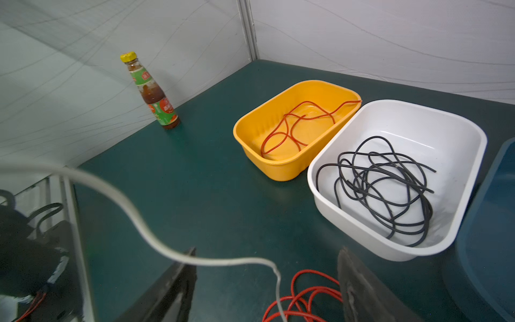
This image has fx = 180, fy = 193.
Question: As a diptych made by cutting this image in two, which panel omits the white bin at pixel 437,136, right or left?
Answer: left

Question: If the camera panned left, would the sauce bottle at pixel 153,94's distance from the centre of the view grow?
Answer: no

